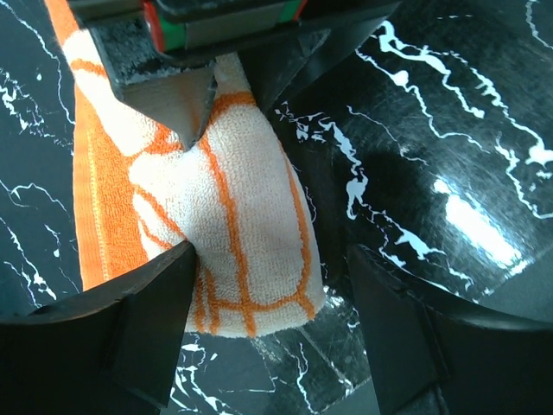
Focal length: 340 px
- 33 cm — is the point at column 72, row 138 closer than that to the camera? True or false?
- True.
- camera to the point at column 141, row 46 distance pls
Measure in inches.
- Depth: 2.6 in.
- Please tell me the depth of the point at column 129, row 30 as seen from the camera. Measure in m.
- 0.064 m.
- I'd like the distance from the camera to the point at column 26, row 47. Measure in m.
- Looks like 0.236 m.
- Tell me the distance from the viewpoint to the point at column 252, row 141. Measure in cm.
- It's roughly 11.9 cm from the lens.
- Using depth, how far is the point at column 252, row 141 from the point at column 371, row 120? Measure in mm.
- 75 mm
